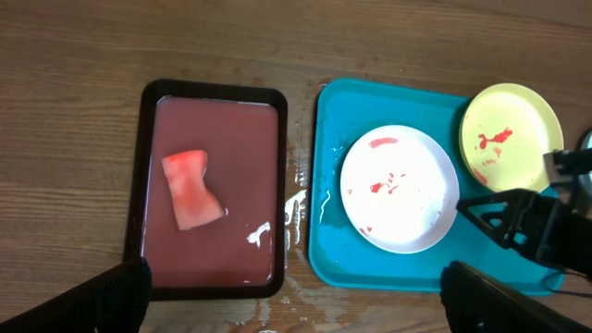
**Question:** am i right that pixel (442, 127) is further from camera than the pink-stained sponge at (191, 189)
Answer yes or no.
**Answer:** yes

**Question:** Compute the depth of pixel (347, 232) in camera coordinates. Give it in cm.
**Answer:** About 43.0 cm from the camera.

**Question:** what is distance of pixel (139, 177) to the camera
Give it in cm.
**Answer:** Roughly 37.7 cm.

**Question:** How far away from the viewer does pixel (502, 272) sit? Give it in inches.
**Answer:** Depth: 18.2 in.

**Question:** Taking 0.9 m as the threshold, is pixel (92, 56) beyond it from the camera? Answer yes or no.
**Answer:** no

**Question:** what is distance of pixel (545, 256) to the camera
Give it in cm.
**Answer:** 29.9 cm from the camera.

